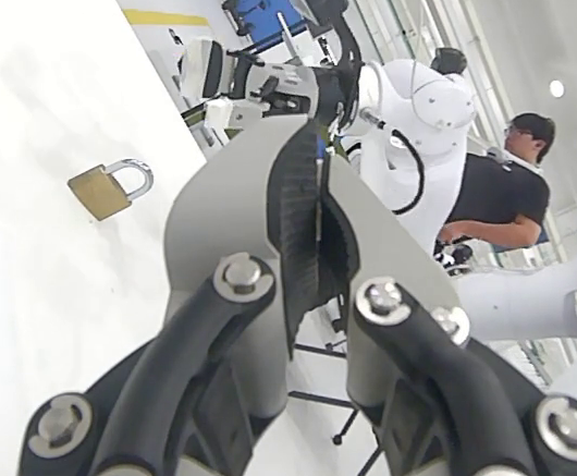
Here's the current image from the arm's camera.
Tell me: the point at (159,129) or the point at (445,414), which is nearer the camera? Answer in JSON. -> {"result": "point at (445,414)"}
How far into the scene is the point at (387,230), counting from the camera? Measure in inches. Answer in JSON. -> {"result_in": 4.2}
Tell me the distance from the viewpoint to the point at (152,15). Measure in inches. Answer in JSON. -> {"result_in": 121.5}
